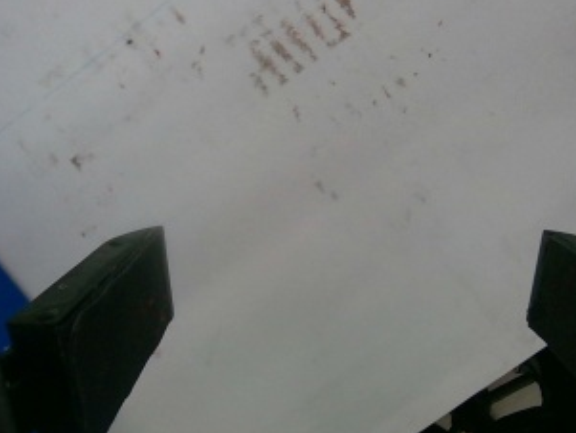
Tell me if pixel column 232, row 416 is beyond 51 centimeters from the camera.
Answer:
No.
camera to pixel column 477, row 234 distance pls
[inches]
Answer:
Approx. 9.8 inches.
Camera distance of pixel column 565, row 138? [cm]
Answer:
Approx. 24.6 centimeters.
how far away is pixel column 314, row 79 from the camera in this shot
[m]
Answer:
Approx. 0.241 meters.
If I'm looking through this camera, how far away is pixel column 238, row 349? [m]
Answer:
Approx. 0.253 meters.
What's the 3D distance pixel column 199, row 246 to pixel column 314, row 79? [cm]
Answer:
Approx. 11.8 centimeters.
